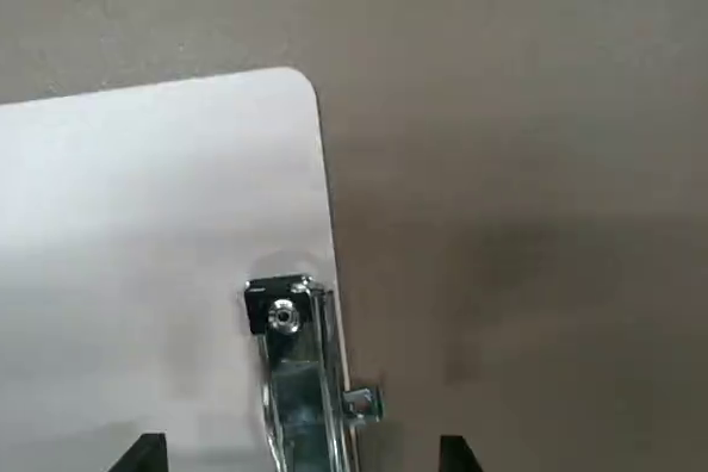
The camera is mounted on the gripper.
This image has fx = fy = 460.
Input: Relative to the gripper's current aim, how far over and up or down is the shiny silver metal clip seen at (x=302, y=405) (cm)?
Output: left: 0.1 centimeters; up: 1.3 centimeters
